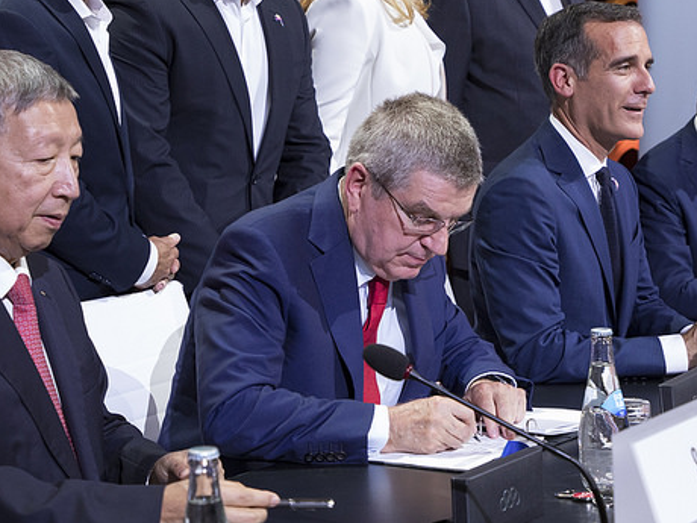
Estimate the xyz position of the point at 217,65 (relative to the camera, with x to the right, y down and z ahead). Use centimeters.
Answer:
(-29, -43, 310)

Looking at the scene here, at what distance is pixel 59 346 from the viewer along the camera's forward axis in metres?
1.98

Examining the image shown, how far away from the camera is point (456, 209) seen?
229 cm

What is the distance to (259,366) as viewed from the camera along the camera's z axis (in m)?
2.21

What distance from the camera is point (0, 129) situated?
1.90 meters

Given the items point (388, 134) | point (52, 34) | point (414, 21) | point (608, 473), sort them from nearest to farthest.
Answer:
point (608, 473) < point (388, 134) < point (52, 34) < point (414, 21)

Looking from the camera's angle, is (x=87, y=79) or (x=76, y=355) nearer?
(x=76, y=355)

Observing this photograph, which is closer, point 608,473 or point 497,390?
point 608,473

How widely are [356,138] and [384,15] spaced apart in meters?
1.20

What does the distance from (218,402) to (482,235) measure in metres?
0.89

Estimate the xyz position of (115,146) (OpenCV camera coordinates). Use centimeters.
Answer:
(-46, -23, 283)

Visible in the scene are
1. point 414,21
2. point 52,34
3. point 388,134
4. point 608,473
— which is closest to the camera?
point 608,473

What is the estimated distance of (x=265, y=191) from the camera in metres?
3.23

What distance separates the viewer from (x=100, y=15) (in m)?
2.90

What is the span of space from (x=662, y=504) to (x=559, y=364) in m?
1.36

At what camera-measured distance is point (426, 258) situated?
2.32 meters

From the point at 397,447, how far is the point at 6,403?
57cm

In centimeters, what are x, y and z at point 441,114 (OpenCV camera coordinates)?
(15, -24, 232)

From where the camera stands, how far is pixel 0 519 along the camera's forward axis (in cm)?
166

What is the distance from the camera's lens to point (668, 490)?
4.33 feet

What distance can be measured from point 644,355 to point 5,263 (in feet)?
4.08

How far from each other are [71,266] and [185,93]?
51 centimetres

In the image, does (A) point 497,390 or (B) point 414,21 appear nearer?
(A) point 497,390
